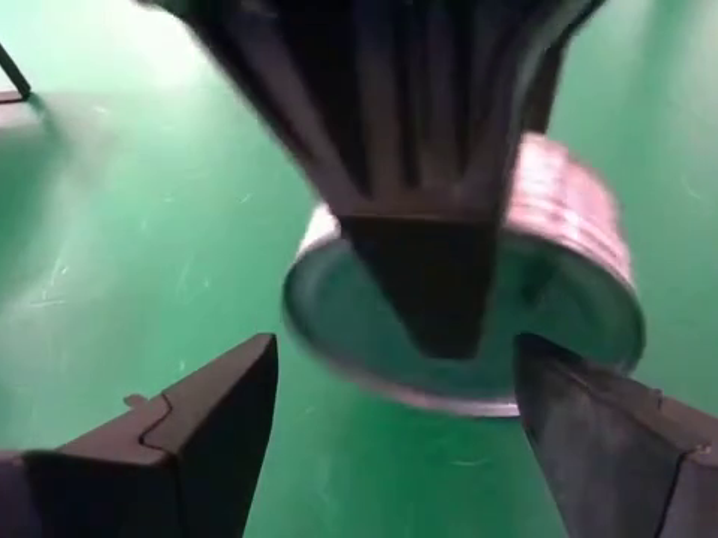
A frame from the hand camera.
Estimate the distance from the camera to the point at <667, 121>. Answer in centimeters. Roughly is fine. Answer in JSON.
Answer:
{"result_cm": 22}
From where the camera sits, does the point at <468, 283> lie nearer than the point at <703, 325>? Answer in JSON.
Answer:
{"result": true}
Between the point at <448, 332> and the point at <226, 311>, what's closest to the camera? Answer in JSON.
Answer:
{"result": "point at <448, 332>"}
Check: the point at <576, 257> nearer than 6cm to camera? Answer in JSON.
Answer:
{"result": false}
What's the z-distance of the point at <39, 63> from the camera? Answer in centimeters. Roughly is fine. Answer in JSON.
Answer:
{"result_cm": 33}
